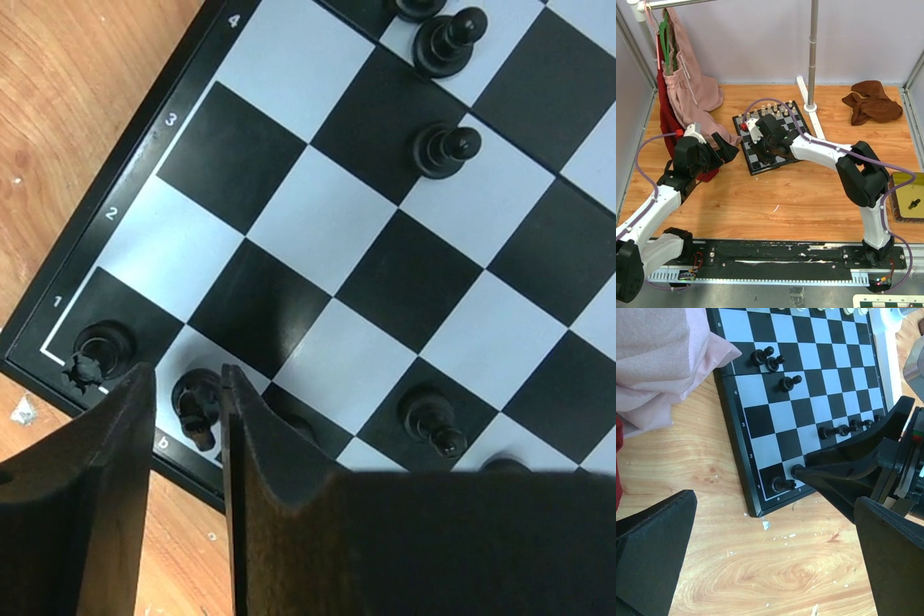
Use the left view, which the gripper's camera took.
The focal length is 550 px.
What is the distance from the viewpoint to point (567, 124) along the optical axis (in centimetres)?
16.8

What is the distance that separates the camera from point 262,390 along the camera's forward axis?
0.561ft

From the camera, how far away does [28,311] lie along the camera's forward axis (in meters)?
0.157

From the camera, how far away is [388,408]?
177 millimetres

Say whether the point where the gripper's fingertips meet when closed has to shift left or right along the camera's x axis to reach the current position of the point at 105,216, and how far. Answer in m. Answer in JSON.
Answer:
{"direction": "left", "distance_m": 0.027}

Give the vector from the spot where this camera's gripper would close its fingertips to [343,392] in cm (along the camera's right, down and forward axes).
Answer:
(4.3, 0.7, 2.9)

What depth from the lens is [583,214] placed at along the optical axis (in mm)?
173

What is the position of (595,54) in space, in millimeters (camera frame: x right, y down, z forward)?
(77, -69, 165)

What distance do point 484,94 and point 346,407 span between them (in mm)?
98

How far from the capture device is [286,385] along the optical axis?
0.562 feet

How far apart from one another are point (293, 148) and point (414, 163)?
3.4 cm

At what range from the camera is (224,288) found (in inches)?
6.43

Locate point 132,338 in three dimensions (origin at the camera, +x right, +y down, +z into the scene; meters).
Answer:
(-0.053, 0.009, 0.162)

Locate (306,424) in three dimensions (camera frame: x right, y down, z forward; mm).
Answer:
(-1, 36, 174)

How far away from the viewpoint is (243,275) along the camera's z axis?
0.163 metres

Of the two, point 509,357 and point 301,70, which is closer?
point 301,70

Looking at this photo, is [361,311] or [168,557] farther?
[168,557]

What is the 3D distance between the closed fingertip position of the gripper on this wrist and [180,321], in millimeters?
24

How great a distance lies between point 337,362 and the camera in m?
0.172

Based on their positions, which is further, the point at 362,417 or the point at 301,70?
the point at 362,417

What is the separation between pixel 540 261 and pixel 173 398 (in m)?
0.115

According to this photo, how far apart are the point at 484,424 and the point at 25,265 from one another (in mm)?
155

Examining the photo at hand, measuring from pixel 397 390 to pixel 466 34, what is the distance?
99mm

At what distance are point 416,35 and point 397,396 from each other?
0.338 feet

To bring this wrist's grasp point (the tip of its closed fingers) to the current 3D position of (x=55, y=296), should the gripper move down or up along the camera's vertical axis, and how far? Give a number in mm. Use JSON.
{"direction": "up", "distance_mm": 22}
